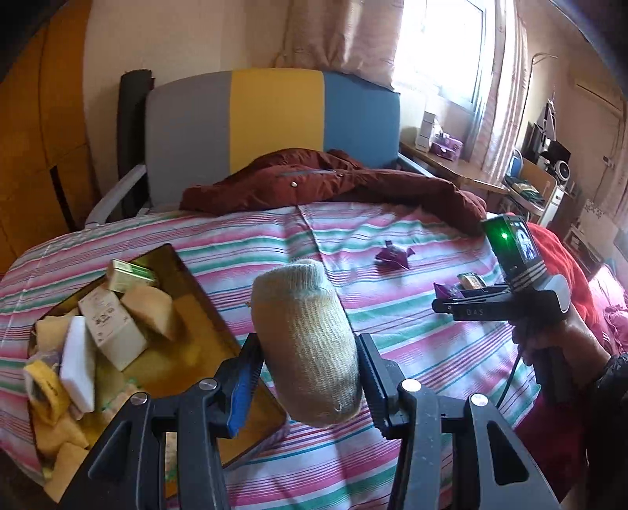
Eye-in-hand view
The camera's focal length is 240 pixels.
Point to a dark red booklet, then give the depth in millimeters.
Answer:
not in the image
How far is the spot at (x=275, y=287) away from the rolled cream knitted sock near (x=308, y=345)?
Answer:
about 26 mm
